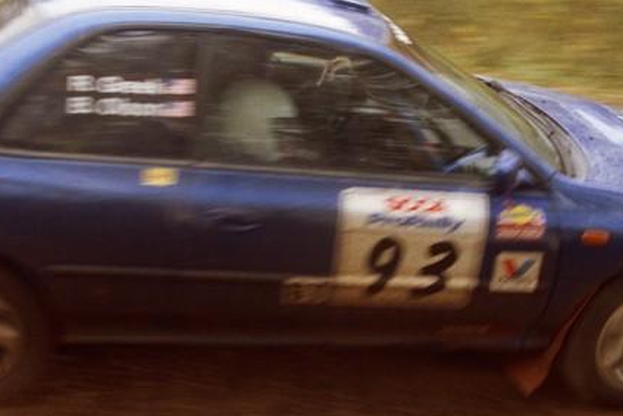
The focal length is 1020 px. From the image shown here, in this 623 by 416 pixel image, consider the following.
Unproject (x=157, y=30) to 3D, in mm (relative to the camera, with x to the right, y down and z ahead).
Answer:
(-564, -653, 3727)

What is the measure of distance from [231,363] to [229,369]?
0.05m

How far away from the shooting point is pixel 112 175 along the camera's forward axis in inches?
143

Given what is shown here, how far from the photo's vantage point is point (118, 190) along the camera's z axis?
3633 mm

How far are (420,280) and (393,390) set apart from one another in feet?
2.09

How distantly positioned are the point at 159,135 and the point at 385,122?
85 cm

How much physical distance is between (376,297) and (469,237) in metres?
0.41

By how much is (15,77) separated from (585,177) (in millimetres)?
2227

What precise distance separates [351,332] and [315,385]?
39cm

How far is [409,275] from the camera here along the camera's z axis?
3.89m

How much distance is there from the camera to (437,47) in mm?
9338

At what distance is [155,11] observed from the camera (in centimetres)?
378

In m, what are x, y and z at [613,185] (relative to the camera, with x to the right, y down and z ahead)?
(1.17, -0.09, 4.09)

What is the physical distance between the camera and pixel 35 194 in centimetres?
358

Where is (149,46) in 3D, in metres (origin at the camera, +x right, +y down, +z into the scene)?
(-0.60, -0.59, 3.72)

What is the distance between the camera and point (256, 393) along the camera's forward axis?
4185mm

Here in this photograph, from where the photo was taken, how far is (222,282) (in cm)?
380

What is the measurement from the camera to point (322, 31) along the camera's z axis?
3874 mm
